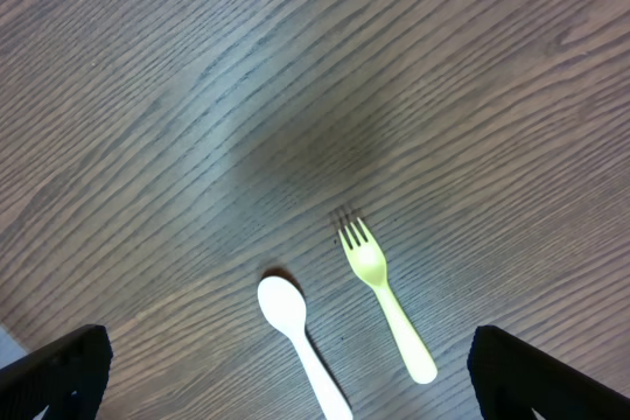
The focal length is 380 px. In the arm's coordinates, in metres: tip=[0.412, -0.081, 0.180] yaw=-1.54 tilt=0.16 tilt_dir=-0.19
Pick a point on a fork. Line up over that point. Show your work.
Fork: pixel (363, 251)
Spot straight below the gripper: (276, 187)
Offset right in the picture: about 0.065 m
Offset up in the picture: about -0.047 m
Picture right, in the arm's axes = (cos(yaw), sin(yaw)) = (cos(-1.54), sin(-1.54)) = (0.031, -1.000)
Picture up, in the arm's axes = (-sin(yaw), cos(yaw)) = (1.000, 0.031)
Move = offset right * picture right + offset up * picture up = 0.065 * (0.031, -1.000) + (-0.047) * (1.000, 0.031) = (-0.045, -0.066) m
Goal = tip + move = (0.412, -0.081) + (-0.045, -0.066) = (0.367, -0.147) m
Length of the move = sqrt((-0.045)^2 + (-0.066)^2) = 0.080 m
Lined up already (within 0.02 m)? 0.080 >= 0.02, so no
